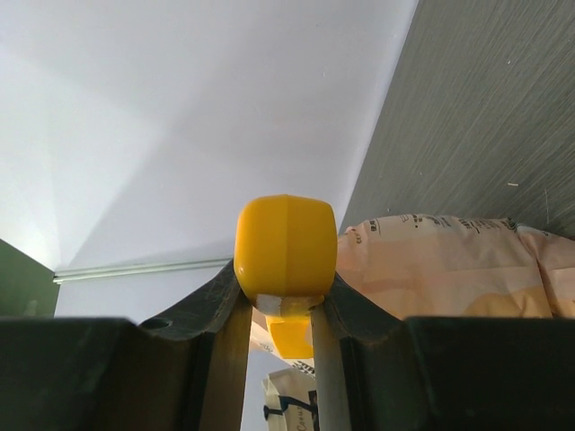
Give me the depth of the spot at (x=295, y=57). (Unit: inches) 21
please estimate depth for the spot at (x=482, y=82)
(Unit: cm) 34
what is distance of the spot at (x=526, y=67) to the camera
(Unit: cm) 28
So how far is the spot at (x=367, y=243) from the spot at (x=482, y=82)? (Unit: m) 0.22
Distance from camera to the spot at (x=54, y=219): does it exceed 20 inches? yep
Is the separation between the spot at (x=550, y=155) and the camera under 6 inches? nope
